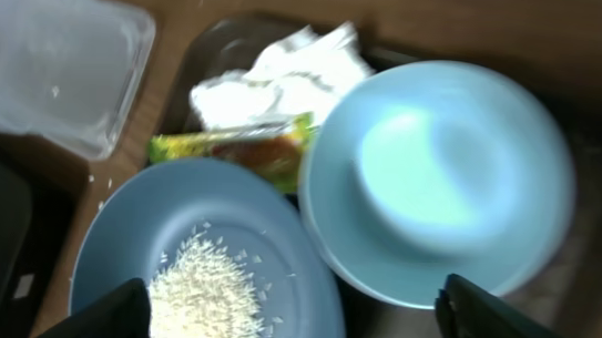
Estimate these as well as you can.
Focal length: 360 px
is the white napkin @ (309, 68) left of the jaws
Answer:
Nope.
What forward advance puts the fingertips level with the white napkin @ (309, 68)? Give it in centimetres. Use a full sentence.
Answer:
To be level with the white napkin @ (309, 68), the gripper must still advance 15.7 cm.
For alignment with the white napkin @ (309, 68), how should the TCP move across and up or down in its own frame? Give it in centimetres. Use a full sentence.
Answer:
To center the white napkin @ (309, 68) on the tool axis, the gripper moves 1.2 cm to the right and 4.0 cm up.
